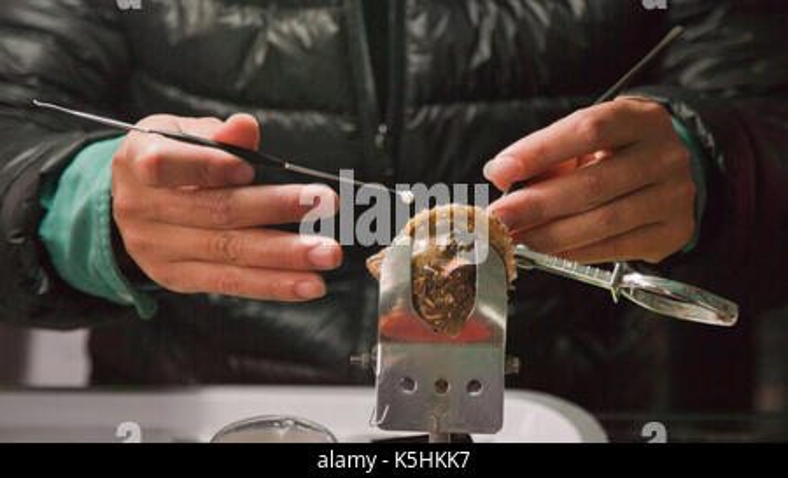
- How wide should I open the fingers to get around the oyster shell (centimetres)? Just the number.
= 5.3
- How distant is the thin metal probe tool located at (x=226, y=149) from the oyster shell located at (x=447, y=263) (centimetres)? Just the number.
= 11.3
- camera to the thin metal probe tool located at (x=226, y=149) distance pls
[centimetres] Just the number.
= 50.8
